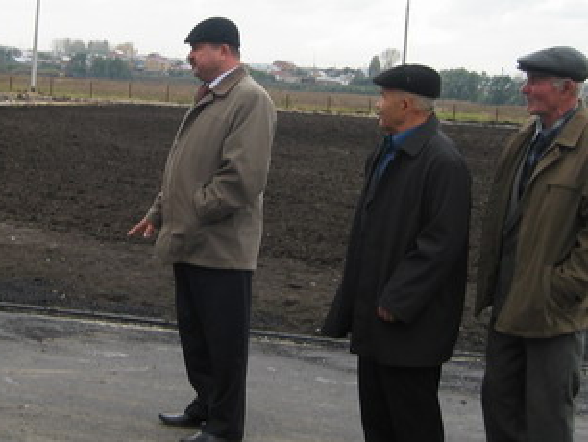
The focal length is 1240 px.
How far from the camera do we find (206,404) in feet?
20.2

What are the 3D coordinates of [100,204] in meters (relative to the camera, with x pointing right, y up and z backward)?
(-2.44, 0.20, -15.55)

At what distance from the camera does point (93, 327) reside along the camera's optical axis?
8.33m

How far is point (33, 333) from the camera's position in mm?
7986

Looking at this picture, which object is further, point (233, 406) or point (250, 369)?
point (250, 369)

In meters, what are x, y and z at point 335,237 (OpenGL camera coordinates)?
(0.46, -0.18, -14.00)

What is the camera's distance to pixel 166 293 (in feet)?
32.9

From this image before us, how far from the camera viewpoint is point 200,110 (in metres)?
5.96

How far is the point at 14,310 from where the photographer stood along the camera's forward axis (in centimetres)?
870

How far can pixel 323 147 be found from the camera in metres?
31.5

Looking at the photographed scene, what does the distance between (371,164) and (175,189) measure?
98 centimetres

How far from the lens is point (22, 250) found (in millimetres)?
11475

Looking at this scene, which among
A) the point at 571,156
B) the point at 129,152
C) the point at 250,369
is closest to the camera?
the point at 571,156

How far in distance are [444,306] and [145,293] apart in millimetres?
4991

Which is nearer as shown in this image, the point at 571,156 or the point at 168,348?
the point at 571,156

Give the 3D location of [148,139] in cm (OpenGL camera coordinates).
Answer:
(-351, 198, -2979)

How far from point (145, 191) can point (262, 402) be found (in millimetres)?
10996

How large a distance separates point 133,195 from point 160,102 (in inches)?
1781

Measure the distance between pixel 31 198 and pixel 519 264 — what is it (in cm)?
1113

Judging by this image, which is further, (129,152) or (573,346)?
(129,152)

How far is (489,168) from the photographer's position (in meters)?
27.1

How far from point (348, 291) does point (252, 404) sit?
4.83ft

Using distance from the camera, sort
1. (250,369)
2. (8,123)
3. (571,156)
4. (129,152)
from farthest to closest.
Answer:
(8,123) → (129,152) → (250,369) → (571,156)
